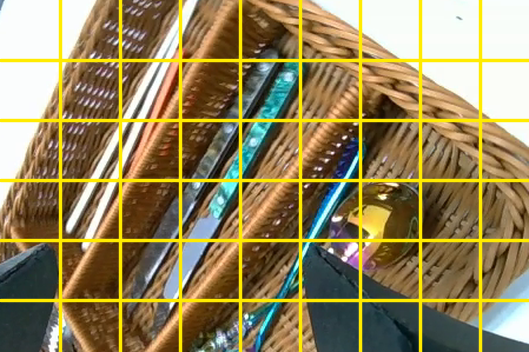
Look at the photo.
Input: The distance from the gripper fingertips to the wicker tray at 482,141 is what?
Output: 0.134 m.
